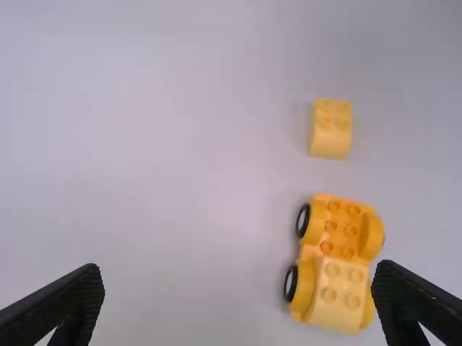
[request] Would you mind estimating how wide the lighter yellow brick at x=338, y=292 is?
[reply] 3.3 centimeters.
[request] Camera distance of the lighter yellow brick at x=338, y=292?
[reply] 18.5 centimeters.
